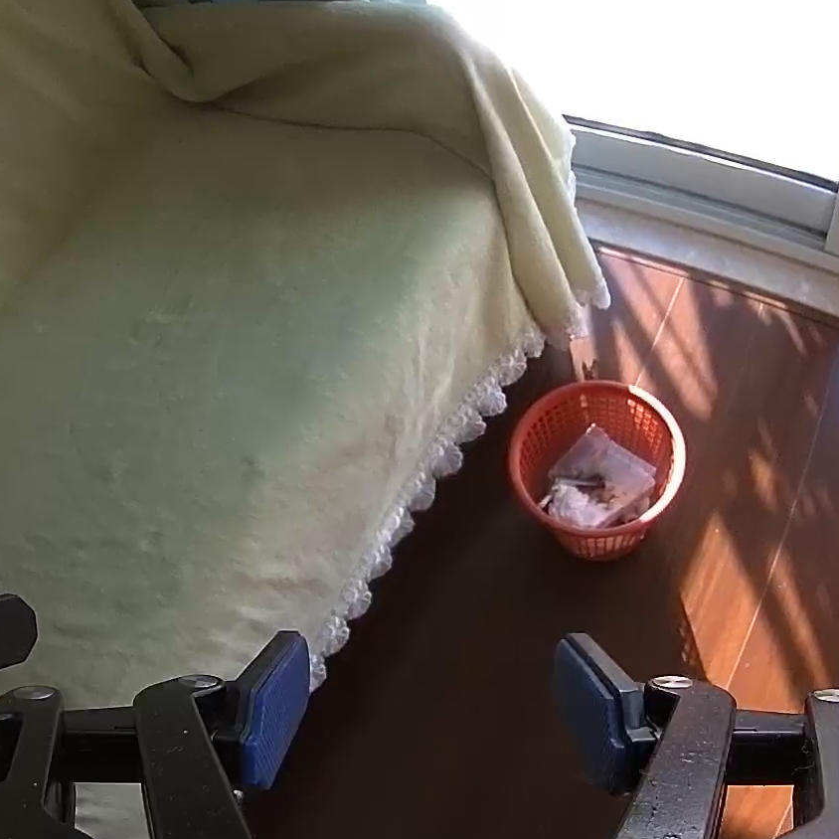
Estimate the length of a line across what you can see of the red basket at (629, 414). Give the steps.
Real size ~ 21.8 cm
Edge pixels: (539, 521), (656, 400)
Apparent size = sqrt((656 - 539)**2 + (521 - 400)**2) = 168 px
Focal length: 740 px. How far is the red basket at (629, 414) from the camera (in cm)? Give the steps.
Distance from the camera = focal length * real size / apparent size = 740 * 21.8 / 168 = 96.0 cm
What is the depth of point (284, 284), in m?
0.787
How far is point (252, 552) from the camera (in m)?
0.722
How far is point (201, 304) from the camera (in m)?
0.790
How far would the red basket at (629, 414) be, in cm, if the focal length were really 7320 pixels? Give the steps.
Distance from the camera = focal length * real size / apparent size = 7320 * 21.8 / 168 = 949.9 cm
